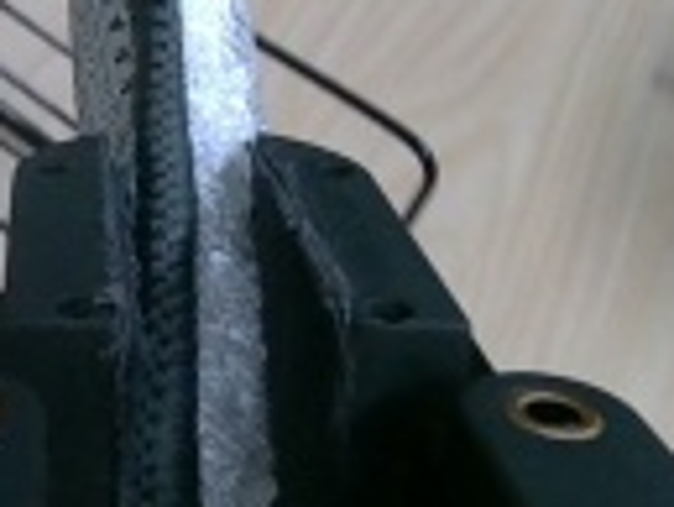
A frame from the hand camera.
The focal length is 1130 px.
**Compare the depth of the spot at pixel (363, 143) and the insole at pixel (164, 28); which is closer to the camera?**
The insole at pixel (164, 28)

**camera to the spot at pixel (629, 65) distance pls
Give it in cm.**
44.3 centimetres

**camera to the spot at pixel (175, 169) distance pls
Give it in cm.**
10.0 centimetres

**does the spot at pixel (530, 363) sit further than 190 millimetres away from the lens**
Yes

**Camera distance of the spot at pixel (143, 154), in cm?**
10.3 centimetres

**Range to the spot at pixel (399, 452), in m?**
0.082 metres

